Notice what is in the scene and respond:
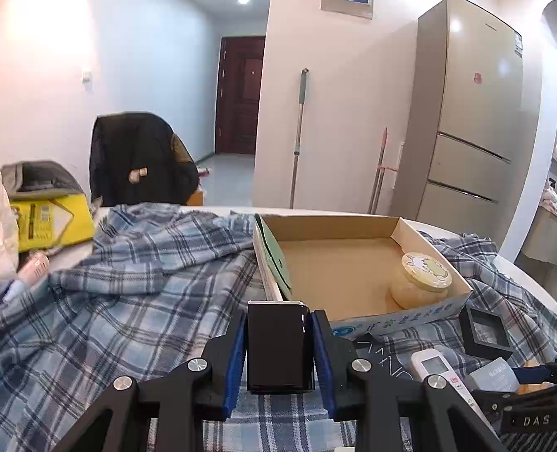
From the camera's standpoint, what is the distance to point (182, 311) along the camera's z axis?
22.8 centimetres

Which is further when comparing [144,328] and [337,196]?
[337,196]

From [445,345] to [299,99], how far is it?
4.974ft

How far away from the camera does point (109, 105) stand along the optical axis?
5.121 ft

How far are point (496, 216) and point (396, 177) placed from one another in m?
0.712

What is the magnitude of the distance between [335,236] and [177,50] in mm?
3126

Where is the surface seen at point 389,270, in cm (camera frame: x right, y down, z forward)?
(15.2, 5.8, 31.9)

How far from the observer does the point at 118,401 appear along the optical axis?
4.7 centimetres

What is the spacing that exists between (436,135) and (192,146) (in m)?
3.159

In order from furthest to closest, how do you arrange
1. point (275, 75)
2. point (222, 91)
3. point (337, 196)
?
point (222, 91)
point (337, 196)
point (275, 75)

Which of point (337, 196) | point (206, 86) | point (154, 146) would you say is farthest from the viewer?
point (206, 86)

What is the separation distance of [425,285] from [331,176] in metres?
1.429

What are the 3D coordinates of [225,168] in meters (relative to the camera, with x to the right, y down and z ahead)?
(-0.757, -0.827, 3.525)

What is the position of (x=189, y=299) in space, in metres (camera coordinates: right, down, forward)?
(-0.093, 0.075, 0.246)

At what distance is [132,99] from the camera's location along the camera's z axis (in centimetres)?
184.3

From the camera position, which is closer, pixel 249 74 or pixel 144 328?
pixel 144 328

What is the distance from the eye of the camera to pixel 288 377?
9.0 centimetres

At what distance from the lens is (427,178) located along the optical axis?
3.560 feet

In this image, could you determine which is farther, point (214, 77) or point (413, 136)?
point (214, 77)

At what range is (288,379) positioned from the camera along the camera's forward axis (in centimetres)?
9.0

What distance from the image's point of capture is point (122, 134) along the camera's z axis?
109.0cm

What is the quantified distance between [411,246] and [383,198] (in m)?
1.389

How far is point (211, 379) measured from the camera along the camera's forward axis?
0.066 m
